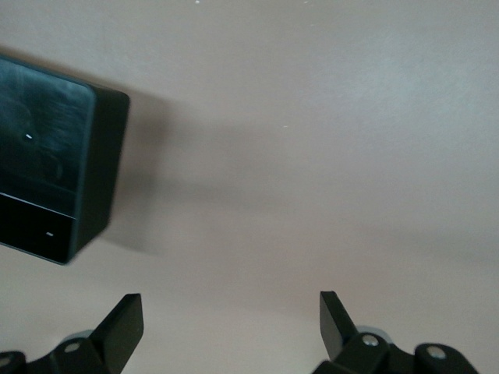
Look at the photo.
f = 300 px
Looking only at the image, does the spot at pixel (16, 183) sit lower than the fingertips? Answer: No
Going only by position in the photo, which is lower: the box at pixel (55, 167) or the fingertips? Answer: The fingertips
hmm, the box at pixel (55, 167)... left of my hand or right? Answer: Left
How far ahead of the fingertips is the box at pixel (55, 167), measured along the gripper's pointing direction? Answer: ~0.302 meters
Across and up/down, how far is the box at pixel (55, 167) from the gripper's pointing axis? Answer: 0.284 meters left and 0.056 meters up
